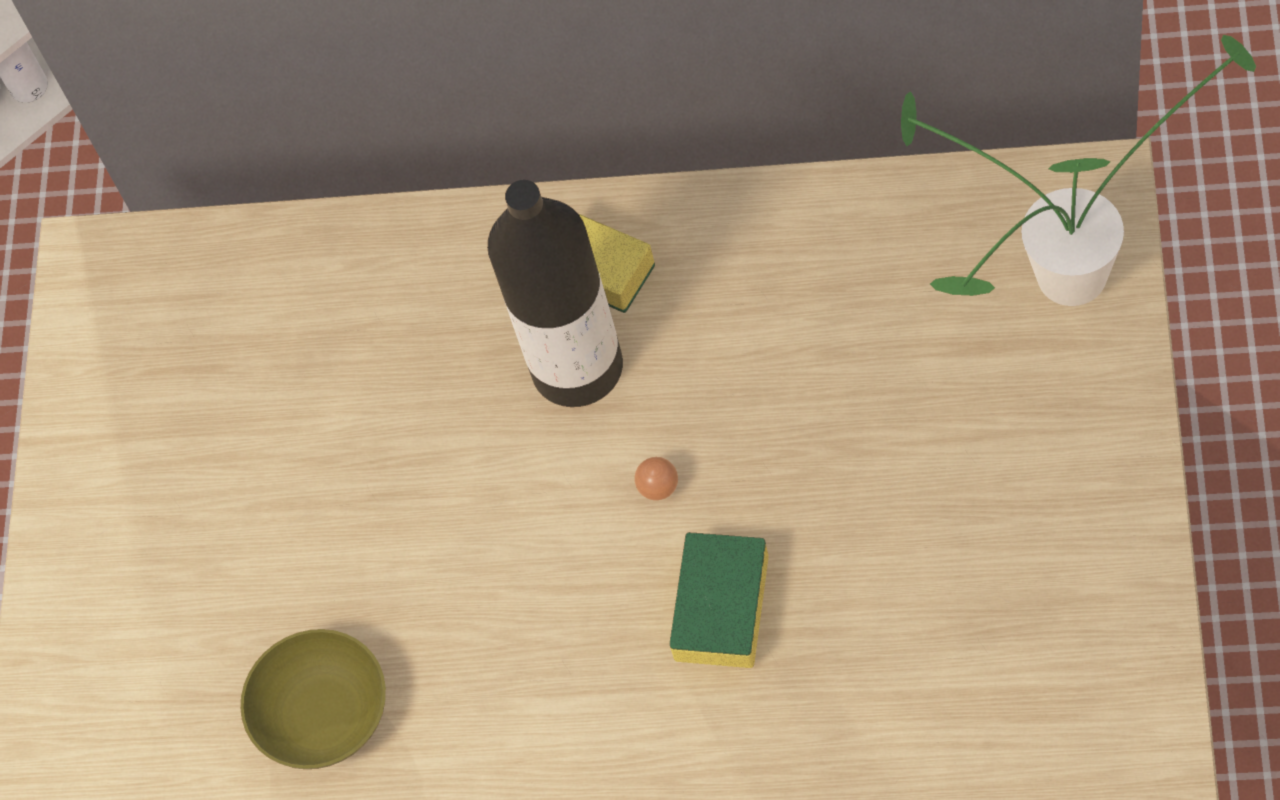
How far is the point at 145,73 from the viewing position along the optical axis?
2921 millimetres

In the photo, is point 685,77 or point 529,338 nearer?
point 529,338

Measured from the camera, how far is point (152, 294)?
2764 millimetres

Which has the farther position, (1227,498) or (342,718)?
(1227,498)

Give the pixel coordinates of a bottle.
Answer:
(555, 297)

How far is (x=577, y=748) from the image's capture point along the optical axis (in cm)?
249.5

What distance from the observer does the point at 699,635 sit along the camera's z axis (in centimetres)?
248.9

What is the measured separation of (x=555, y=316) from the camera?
2.493 metres

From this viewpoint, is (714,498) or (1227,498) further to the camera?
(1227,498)

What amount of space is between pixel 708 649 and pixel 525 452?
28.1 centimetres

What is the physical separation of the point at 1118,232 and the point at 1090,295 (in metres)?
0.075

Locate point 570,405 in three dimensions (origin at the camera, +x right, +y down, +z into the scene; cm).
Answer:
(-6.5, 0.5, 264.5)

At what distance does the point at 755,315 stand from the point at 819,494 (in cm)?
19.7

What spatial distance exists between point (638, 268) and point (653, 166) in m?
0.440

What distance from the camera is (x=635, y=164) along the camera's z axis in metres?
3.084

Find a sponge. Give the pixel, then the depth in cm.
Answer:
(719, 600), 250.1 cm

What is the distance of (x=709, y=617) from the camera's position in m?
2.495

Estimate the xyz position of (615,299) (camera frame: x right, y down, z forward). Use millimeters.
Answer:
(-23, -94, 2668)

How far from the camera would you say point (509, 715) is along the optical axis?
8.258ft
